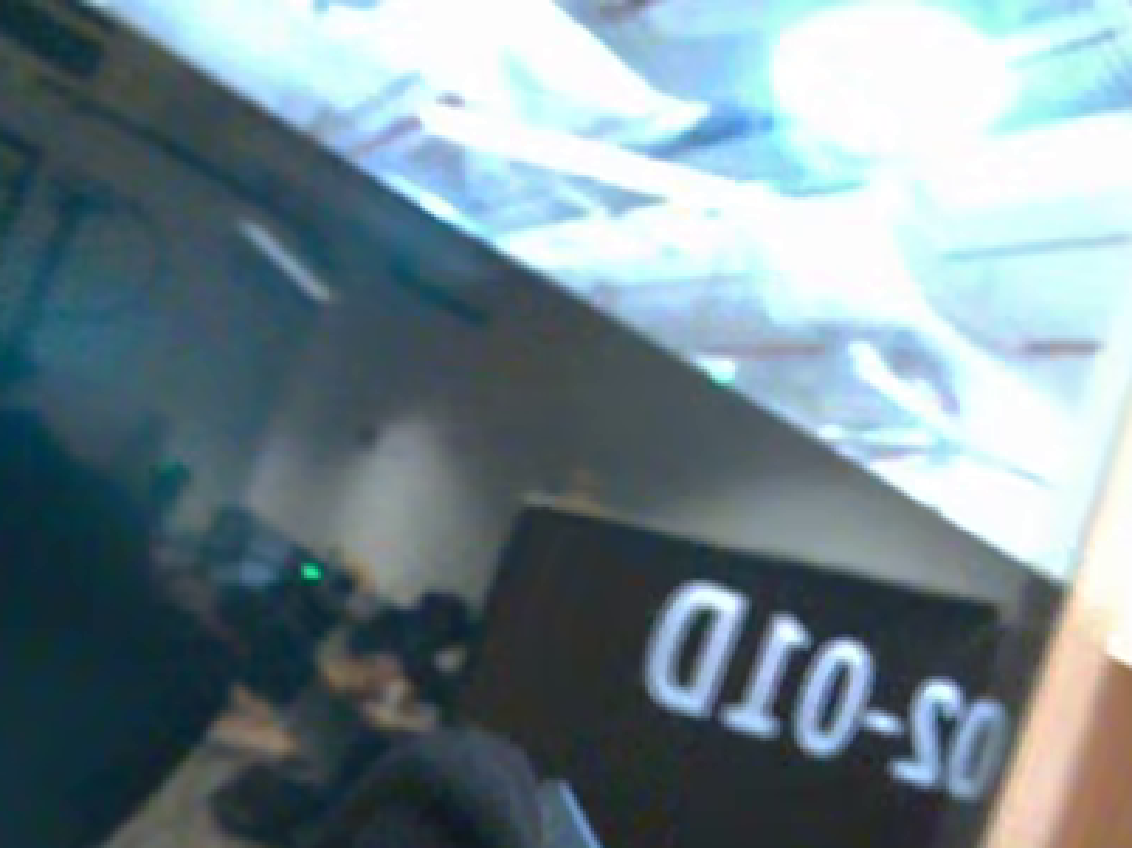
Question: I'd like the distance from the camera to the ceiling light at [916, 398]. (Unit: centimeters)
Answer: 67.9 cm

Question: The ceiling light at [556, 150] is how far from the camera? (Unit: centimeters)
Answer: 50.7 cm

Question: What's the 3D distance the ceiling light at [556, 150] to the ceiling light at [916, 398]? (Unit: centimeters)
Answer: 34.6 cm

